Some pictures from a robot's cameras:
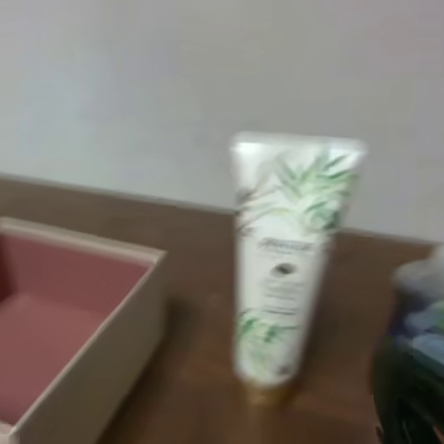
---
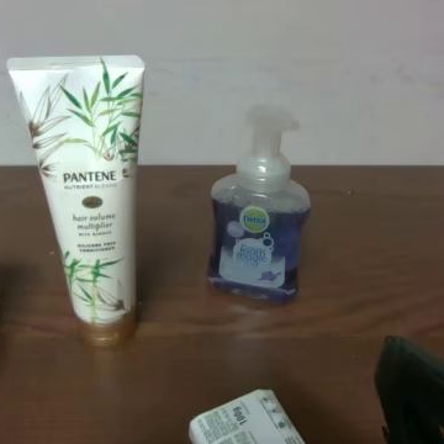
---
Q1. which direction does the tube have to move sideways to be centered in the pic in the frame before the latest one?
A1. Left

